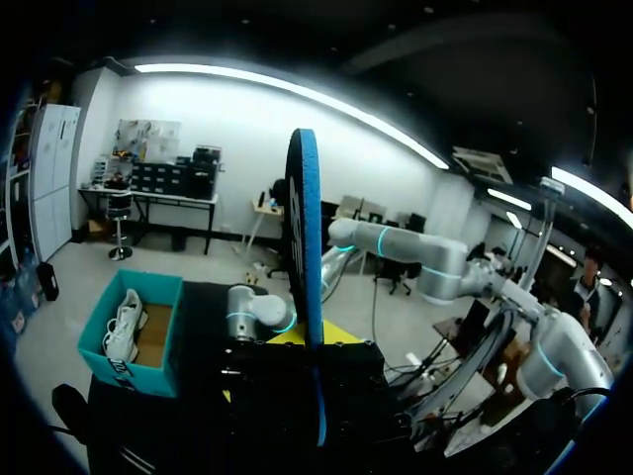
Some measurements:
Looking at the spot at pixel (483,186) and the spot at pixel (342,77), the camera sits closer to the spot at pixel (342,77).
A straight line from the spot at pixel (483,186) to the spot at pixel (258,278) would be 5.49 m long.
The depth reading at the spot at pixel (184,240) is 2.61 m.
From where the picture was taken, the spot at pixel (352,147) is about 3.24 m away.
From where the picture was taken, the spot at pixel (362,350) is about 0.08 m away.
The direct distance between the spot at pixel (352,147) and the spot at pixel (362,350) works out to 3.61 m.
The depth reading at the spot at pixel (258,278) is 2.46 m.
